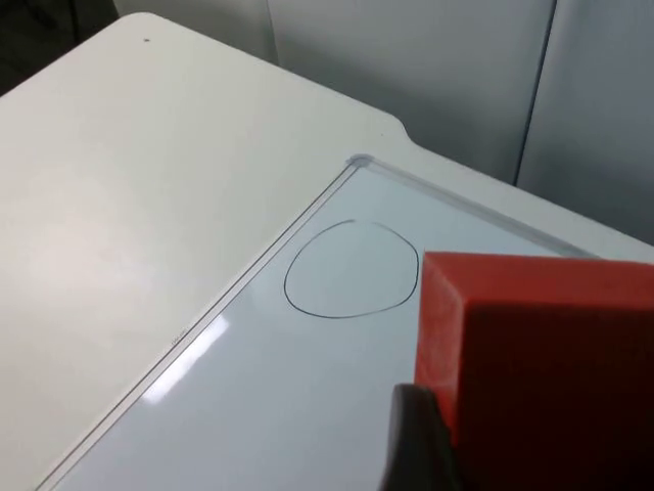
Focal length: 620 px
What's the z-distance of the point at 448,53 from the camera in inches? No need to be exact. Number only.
28
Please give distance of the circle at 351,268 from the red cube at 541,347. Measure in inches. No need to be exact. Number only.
21
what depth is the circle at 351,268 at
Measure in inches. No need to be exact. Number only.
25
